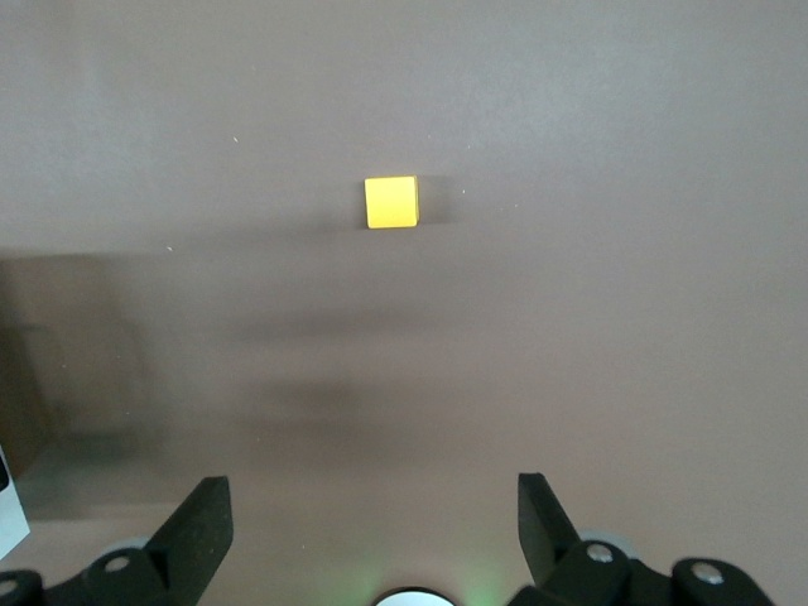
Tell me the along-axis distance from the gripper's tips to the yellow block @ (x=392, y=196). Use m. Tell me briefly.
The yellow block @ (x=392, y=196): 0.361 meters.
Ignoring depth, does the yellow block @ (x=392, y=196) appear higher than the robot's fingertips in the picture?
Yes.
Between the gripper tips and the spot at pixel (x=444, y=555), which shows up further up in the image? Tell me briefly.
The gripper tips are further up in the image.
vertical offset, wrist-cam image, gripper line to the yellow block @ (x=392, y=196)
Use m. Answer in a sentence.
Nudge it 0.132 meters up.
